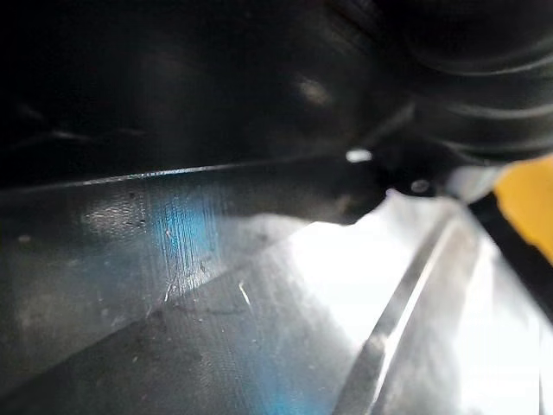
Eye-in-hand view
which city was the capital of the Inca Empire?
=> Cusco was the capital of the Inca Empire.
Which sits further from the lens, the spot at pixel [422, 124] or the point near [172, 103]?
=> The spot at pixel [422, 124].
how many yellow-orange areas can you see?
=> There's just one.
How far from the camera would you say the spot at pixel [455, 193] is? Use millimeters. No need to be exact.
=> Approx. 110mm.
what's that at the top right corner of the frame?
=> It's a dark, rounded part with ridges running around it, a bit out of focus.
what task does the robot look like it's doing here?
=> Can't tell, it's just a close-up of dark and shiny surfaces.
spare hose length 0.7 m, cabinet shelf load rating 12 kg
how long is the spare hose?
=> 0.7 m
